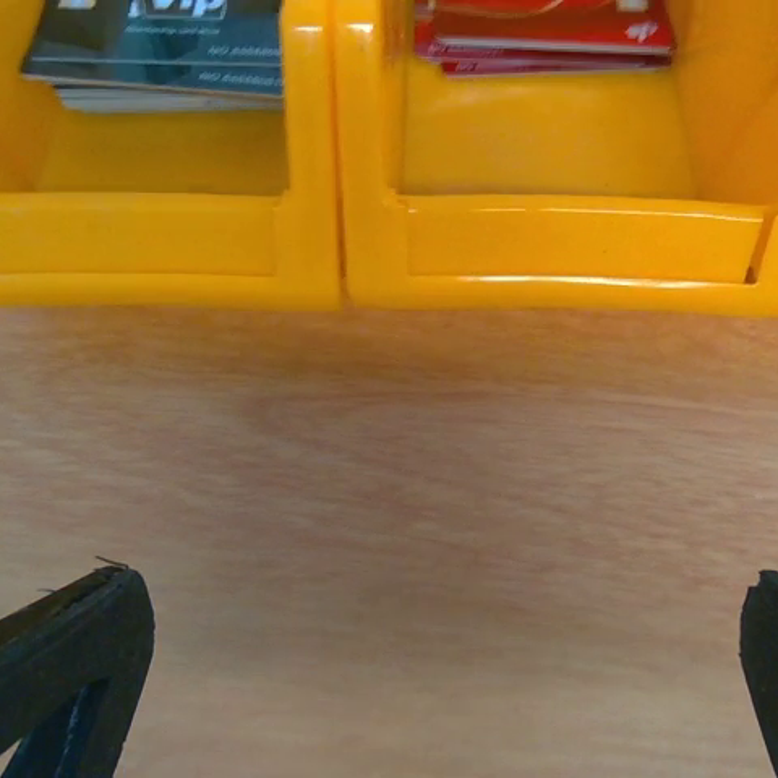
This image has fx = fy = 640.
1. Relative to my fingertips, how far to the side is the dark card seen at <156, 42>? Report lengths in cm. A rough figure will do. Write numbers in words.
left by nine centimetres
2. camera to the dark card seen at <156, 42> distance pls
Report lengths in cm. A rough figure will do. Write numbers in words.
twenty centimetres
